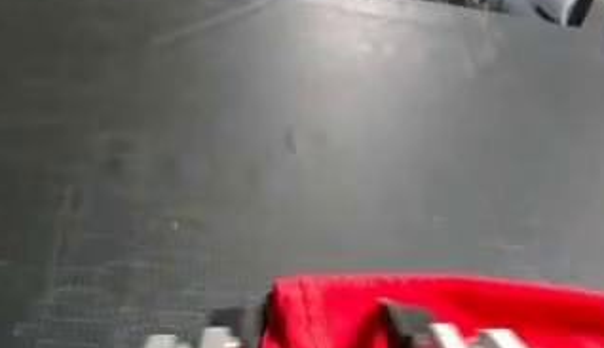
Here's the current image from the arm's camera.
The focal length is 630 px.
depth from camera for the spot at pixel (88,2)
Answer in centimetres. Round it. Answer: 39 centimetres
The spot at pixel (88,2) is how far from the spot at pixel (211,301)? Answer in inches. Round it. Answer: 10 inches
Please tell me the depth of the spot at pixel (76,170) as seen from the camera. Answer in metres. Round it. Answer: 0.27 metres
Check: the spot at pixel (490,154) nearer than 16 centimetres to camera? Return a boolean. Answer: false
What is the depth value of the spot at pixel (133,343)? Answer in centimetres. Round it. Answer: 21 centimetres
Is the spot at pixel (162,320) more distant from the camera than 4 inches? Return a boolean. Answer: true
